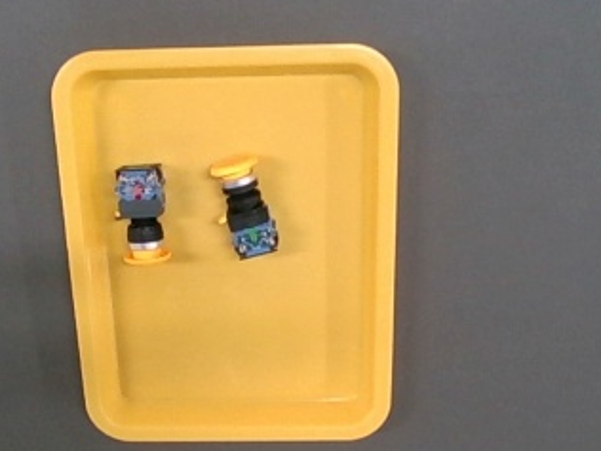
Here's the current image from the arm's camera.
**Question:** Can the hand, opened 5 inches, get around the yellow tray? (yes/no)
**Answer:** no

